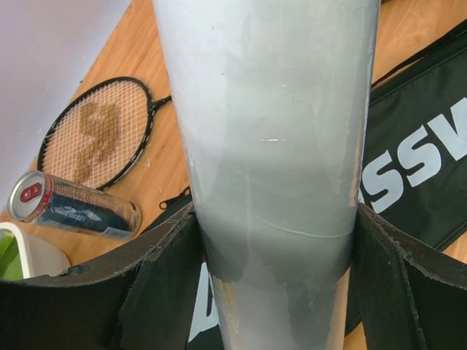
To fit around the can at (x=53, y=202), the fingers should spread 5 cm.
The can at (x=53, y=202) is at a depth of 33 cm.
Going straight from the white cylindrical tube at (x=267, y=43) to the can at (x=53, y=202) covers 34 cm.
